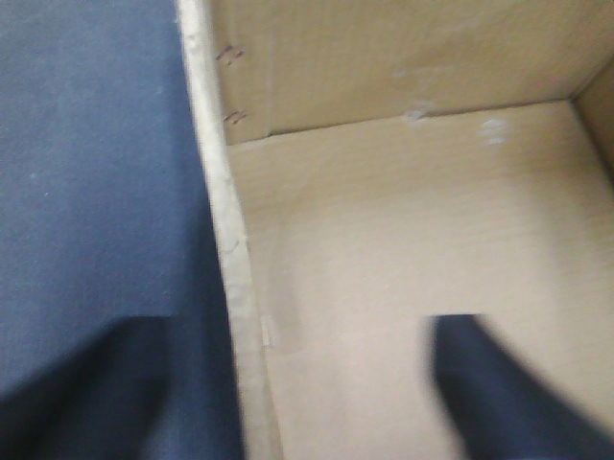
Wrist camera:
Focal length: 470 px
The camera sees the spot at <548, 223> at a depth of 32.8 cm.
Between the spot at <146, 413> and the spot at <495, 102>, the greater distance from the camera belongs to the spot at <495, 102>.
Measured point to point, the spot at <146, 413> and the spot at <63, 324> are 26.3 cm apart.
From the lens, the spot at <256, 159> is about 31.6 cm away.
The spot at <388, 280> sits 31.5 cm from the camera.
